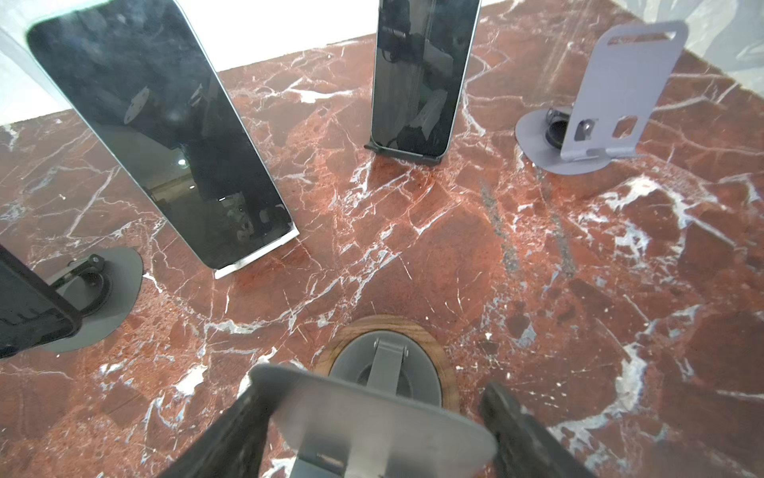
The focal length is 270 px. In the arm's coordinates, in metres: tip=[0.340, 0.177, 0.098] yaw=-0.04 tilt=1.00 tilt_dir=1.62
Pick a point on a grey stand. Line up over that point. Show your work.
Grey stand: at (635, 55)
Going straight down, the gripper lands at: (388, 401)
Offset right in the picture ≈ 0.182 m
Offset up in the picture ≈ 0.187 m
Picture right, in the arm's axes = (cos(yaw), sin(yaw)) = (cos(-0.04), sin(-0.04)) = (0.999, -0.040)
Picture up, in the arm's axes = (-sin(yaw), cos(yaw)) = (0.040, 0.999)
Move = offset right × picture right + offset up × picture up = 0.182 × (0.999, -0.040) + 0.187 × (0.040, 0.999) = (0.189, 0.180) m
Goal = tip + move = (0.340, 0.177) + (0.189, 0.180) = (0.529, 0.357) m
Distance to move = √(0.189² + 0.180²) = 0.261 m
Lined up to begin with (within 0.02 m)? 0.261 ≥ 0.02, so no
